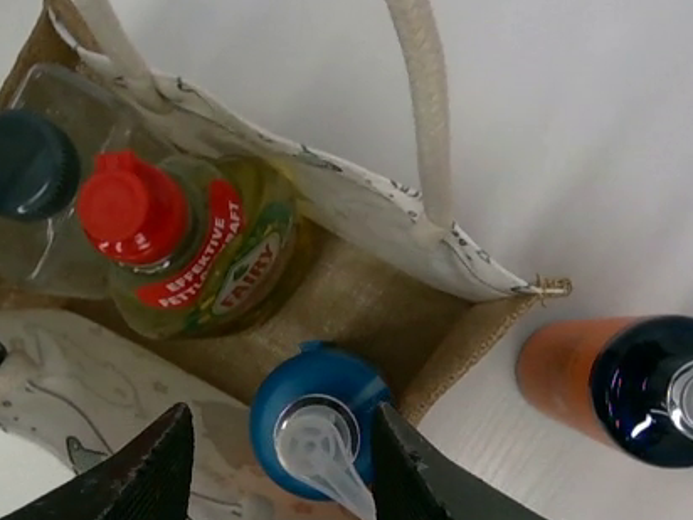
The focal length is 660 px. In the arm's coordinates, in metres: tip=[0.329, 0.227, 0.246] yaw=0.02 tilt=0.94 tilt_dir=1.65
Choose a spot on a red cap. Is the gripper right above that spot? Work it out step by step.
Red cap: at (133, 209)
Where the gripper would land: (298, 400)
Gap right in the picture ≈ -0.042 m
Gap up in the picture ≈ 0.054 m
Picture right, in the arm's axes = (cos(yaw), sin(yaw)) = (cos(0.02), sin(0.02)) = (1.000, 0.020)
Picture up, in the arm's axes = (-sin(yaw), cos(yaw)) = (-0.020, 1.000)
Move = gap right × picture right + gap up × picture up = -0.042 × (1.000, 0.020) + 0.054 × (-0.020, 1.000) = (-0.043, 0.053) m
Target = tip + move = (0.329, 0.227) + (-0.043, 0.053) = (0.286, 0.280) m
Length of the move = √((-0.043)² + 0.053²) = 0.068 m
Lined up (within 0.02 m)? 0.068 ≥ 0.02, so no
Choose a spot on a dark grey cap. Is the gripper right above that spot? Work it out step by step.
Dark grey cap: at (21, 160)
Where the gripper would land: (298, 400)
Gap right in the picture ≈ -0.087 m
Gap up in the picture ≈ 0.076 m
Picture right, in the arm's axes = (cos(yaw), sin(yaw)) = (cos(0.02), sin(0.02)) = (1.000, 0.020)
Picture up, in the arm's axes = (-sin(yaw), cos(yaw)) = (-0.020, 1.000)
Move = gap right × picture right + gap up × picture up = -0.087 × (1.000, 0.020) + 0.076 × (-0.020, 1.000) = (-0.089, 0.074) m
Target = tip + move = (0.329, 0.227) + (-0.089, 0.074) = (0.240, 0.301) m
Length of the move = √((-0.089)² + 0.074²) = 0.116 m
Lined up (within 0.02 m)? 0.116 ≥ 0.02, so no
